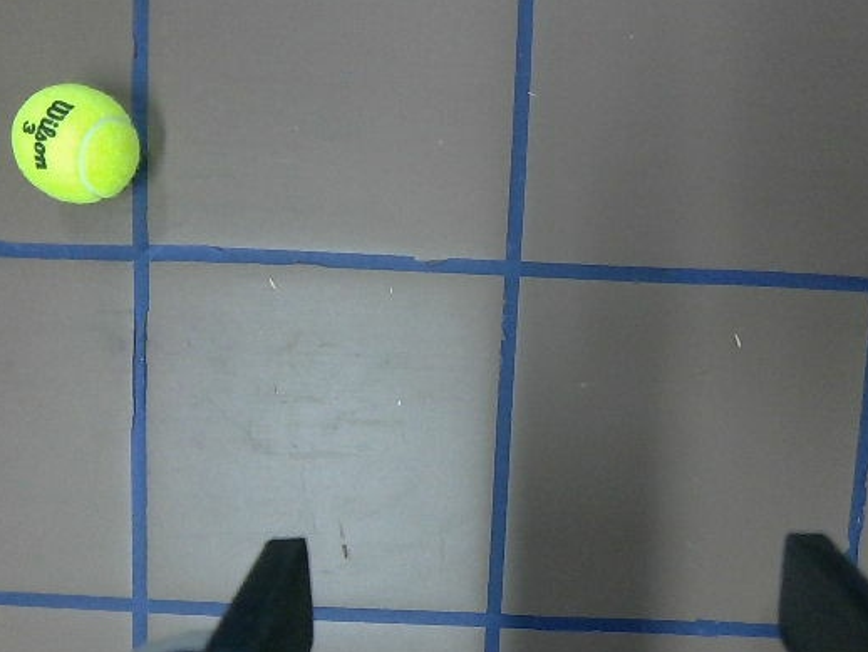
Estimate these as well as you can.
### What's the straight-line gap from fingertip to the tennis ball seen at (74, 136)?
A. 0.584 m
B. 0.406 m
B.

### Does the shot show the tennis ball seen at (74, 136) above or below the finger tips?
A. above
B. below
A.

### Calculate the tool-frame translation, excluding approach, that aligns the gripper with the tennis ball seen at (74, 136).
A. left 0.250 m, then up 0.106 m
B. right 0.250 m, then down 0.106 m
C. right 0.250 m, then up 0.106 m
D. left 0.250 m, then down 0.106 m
A.

